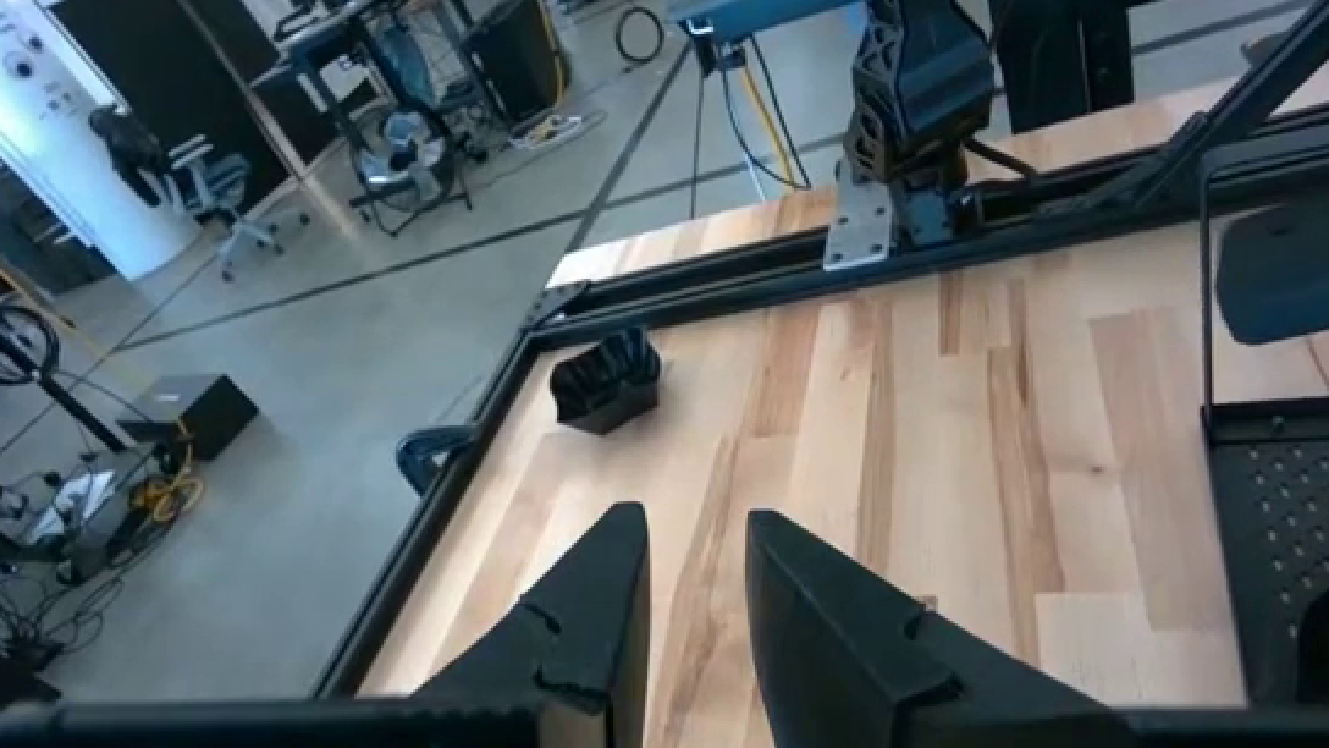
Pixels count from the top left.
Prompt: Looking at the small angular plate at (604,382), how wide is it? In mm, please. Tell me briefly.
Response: 85mm wide.

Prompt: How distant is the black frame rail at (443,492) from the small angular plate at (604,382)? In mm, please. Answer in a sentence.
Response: I get 154mm.

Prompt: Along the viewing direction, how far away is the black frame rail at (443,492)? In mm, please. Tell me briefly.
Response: Looks like 618mm.

